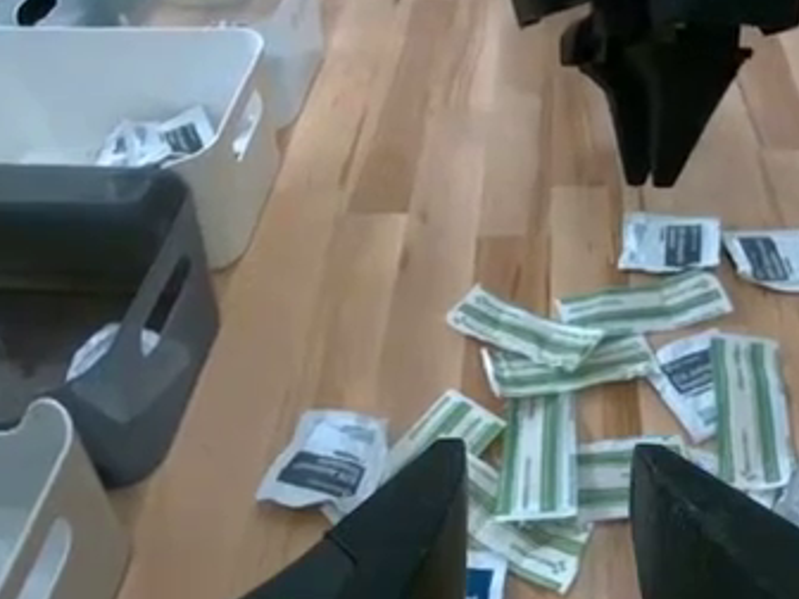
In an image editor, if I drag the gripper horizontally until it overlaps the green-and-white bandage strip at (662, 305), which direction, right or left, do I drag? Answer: right
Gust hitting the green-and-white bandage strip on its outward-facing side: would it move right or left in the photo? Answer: left
